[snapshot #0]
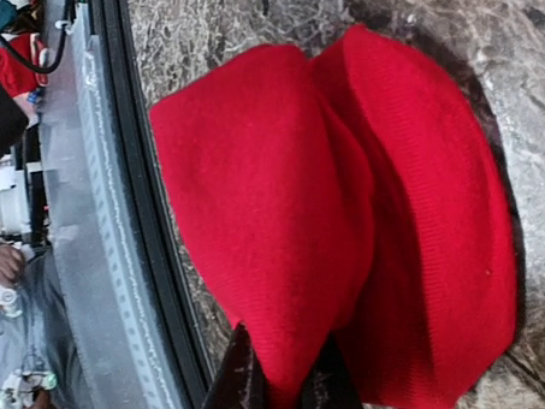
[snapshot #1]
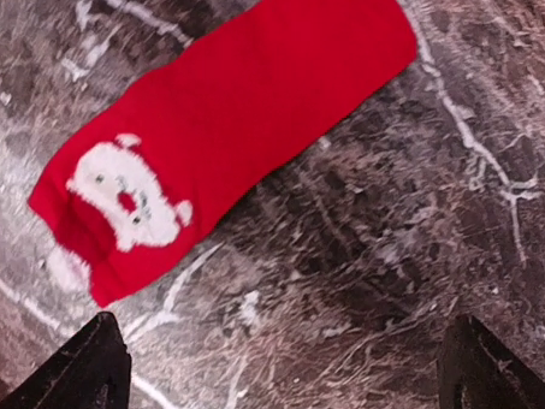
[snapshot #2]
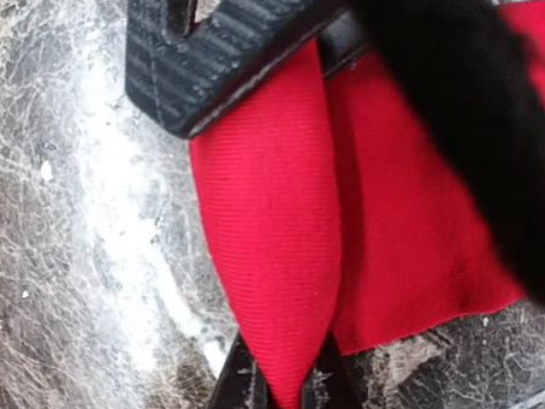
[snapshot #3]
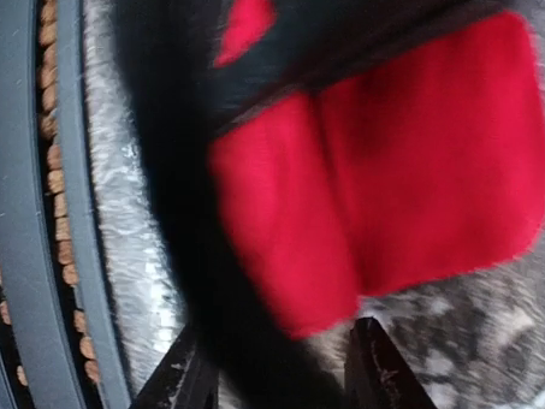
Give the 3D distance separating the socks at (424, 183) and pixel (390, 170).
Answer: 0.011 m
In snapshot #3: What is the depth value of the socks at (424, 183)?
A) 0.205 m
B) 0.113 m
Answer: B
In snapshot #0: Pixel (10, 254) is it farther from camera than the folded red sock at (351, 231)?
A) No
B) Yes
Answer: B
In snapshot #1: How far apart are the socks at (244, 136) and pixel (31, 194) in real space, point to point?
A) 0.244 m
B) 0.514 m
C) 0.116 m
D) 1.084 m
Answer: C
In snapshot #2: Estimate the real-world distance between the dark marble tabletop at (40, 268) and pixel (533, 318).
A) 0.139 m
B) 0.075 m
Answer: A
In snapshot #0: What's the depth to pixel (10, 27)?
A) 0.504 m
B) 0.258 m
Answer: A
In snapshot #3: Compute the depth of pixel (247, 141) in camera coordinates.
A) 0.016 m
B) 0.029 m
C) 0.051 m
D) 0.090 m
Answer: D
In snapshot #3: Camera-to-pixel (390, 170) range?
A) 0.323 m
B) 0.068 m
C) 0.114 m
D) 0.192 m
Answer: C
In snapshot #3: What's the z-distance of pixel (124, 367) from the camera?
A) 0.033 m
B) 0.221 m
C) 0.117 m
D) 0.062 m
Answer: C
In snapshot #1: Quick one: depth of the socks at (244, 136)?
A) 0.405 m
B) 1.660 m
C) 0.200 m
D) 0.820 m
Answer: C
